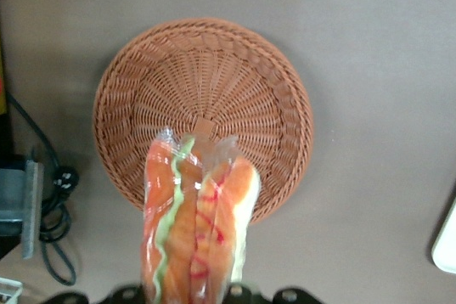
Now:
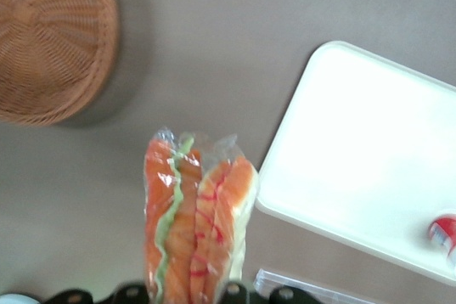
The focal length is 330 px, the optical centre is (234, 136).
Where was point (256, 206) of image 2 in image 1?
[434, 269]
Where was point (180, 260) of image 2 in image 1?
moved
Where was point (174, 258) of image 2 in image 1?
moved
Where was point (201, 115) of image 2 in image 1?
[377, 192]
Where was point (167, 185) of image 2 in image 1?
moved
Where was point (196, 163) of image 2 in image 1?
moved
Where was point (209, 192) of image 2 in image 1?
moved
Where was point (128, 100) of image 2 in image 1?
[303, 189]
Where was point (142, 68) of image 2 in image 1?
[317, 158]
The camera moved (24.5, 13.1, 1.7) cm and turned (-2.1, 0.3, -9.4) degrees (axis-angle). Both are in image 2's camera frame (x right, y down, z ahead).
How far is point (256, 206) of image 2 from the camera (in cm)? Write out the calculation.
Match in image 1: (434, 269)
Lens distortion: small
With the camera's turn undone = (434, 269) rotated by (2.1, -0.3, 9.4) degrees = (406, 285)
Parallax in x = 406 - 256 = 150 px
Pixels from centre = 406 - 234 = 172 px
Depth = (focal length * move right - pixels from centre * move ahead) / parallax = (330 * 24.5 - 172 * 1.7) / 150 = (8085 - 292.4) / 150 = 7792.6 / 150 = 52.0 cm
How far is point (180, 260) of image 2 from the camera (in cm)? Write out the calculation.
Match in image 1: it moved, so can't triangulate
Depth ~ 12.0 cm
